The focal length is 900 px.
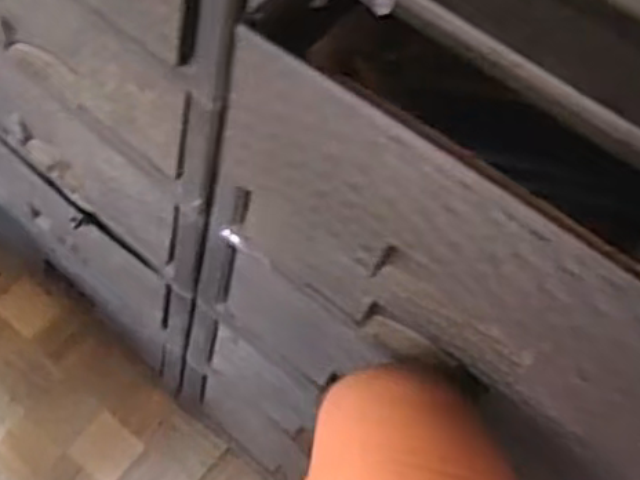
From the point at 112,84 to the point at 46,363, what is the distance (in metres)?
0.559

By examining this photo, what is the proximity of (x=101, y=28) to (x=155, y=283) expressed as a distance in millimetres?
333

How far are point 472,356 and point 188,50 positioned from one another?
0.257m

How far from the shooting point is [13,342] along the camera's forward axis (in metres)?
1.107

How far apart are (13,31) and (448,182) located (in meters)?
0.452

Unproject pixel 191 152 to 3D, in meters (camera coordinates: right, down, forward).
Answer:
(-0.095, -0.064, 0.651)

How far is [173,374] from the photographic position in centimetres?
104.3

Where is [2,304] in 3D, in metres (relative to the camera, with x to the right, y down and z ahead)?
(-0.417, 0.087, 1.132)

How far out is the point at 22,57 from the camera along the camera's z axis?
738 millimetres

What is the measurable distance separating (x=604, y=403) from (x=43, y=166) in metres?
0.586

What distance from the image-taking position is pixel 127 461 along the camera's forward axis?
3.471ft

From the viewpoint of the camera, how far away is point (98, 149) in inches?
30.03

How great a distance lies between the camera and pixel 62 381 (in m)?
1.094

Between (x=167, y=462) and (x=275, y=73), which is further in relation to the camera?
(x=167, y=462)

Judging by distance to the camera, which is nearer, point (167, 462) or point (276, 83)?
point (276, 83)

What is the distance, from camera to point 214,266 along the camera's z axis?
0.770m

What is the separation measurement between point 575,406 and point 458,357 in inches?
5.38

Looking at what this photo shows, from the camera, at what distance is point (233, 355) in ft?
2.935

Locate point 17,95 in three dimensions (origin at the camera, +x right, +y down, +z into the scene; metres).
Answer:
(-0.282, -0.134, 0.798)

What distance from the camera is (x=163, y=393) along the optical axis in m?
1.090
